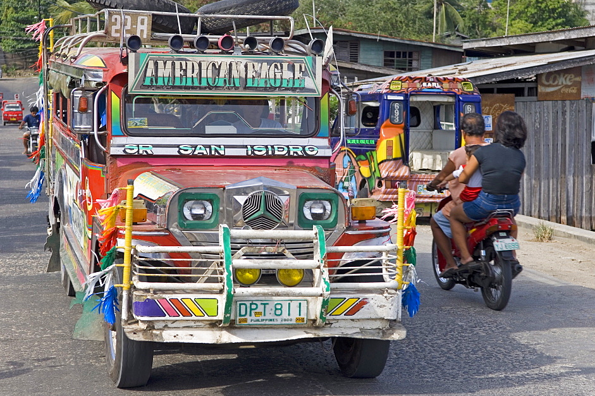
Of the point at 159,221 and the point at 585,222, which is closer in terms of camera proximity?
the point at 159,221

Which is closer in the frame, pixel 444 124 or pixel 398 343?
pixel 398 343

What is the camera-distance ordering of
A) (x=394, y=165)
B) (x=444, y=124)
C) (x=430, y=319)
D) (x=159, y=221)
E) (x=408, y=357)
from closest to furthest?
(x=159, y=221) → (x=408, y=357) → (x=430, y=319) → (x=394, y=165) → (x=444, y=124)

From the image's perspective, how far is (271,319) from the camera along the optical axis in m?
5.10

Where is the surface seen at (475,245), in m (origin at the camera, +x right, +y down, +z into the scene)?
(1.84, 0.49, 8.35)

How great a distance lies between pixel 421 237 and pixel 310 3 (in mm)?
39521

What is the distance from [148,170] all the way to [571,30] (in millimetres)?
14759

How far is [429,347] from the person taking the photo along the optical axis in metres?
6.79

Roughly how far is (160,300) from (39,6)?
81.2 meters

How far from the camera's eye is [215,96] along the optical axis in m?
6.70

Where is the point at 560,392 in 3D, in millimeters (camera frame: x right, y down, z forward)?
(1852, 1369, 5683)

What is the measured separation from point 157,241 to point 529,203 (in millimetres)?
13109

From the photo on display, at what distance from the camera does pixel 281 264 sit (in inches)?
200

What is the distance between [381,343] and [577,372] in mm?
1652

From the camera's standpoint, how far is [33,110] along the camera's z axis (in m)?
19.2

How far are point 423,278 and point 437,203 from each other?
4.99 m

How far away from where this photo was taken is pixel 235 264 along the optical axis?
16.4 feet

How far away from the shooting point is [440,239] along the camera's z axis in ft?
28.3

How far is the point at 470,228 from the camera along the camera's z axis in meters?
8.36

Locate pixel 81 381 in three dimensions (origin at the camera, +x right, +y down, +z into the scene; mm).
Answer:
(-1548, 1315, 5770)

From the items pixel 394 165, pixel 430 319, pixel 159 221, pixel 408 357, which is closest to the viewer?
pixel 159 221

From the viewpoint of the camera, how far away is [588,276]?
10065 mm
